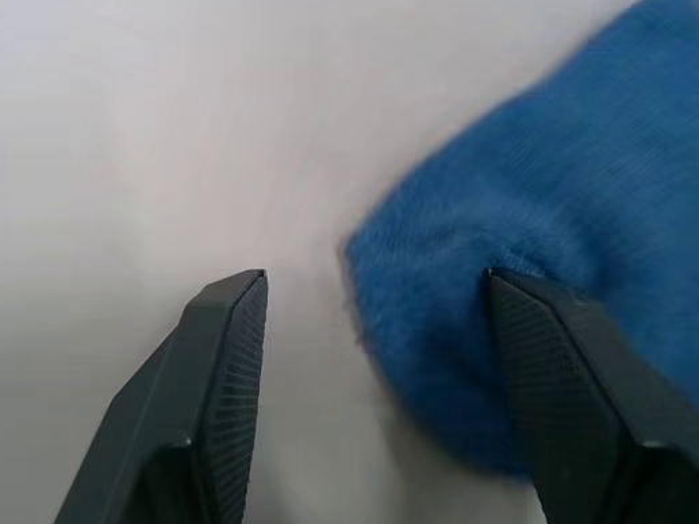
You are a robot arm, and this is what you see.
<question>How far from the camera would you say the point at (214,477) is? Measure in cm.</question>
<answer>6.3</answer>
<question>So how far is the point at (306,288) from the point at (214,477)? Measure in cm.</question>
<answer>4.6</answer>
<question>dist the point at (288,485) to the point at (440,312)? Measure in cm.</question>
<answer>4.0</answer>
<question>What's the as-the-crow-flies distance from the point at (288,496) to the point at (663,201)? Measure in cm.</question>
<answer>9.3</answer>
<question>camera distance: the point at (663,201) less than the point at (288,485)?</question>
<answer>nope</answer>
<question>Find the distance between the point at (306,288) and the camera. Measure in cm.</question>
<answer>10.3</answer>
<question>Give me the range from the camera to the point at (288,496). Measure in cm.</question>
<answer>8.9</answer>
